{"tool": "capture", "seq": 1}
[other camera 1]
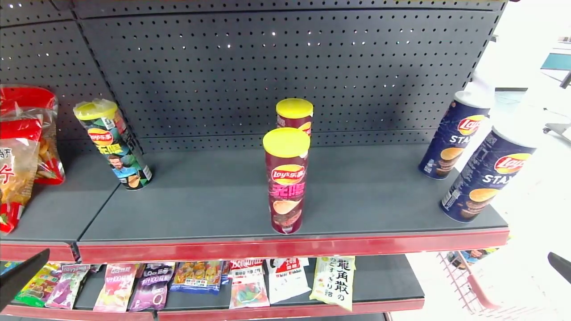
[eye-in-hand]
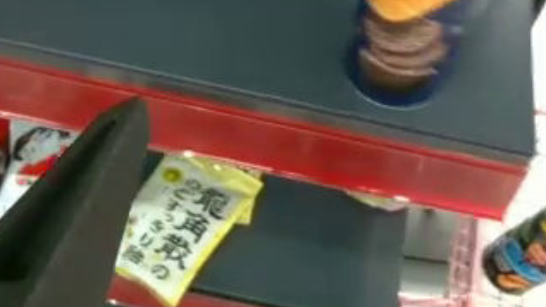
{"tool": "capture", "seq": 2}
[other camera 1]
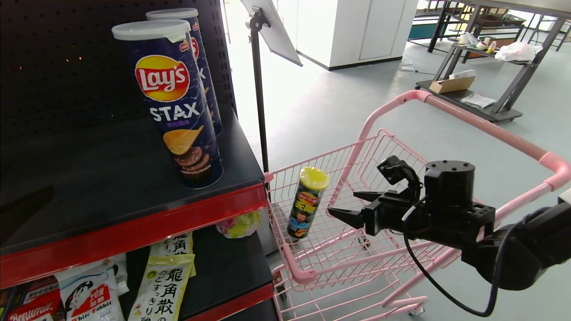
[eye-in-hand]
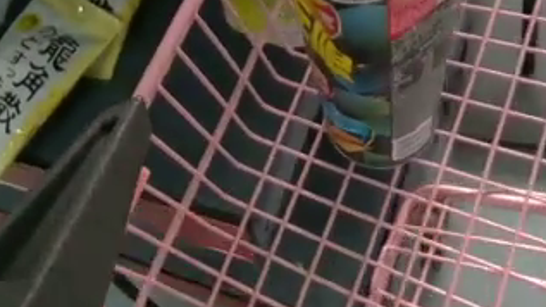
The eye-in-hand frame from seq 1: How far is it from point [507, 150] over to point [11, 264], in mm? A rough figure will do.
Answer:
They're about 287 mm apart.
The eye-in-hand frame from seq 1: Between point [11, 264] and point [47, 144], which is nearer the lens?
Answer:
It looks like point [11, 264] is nearer.
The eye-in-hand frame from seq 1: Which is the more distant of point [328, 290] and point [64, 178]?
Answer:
I think point [328, 290].
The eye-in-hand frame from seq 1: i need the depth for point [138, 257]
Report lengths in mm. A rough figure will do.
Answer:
Roughly 701 mm from the viewpoint.
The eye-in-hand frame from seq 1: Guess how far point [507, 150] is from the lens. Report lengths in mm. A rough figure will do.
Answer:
The depth is 314 mm.
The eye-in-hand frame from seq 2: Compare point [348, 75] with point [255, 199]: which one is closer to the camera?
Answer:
Point [348, 75] is closer to the camera.
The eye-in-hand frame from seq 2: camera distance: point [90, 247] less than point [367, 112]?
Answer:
yes
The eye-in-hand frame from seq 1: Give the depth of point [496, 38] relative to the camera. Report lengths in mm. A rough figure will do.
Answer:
It's roughly 360 mm from the lens.
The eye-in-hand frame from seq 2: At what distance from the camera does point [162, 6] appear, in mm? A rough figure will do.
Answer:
Close to 575 mm.
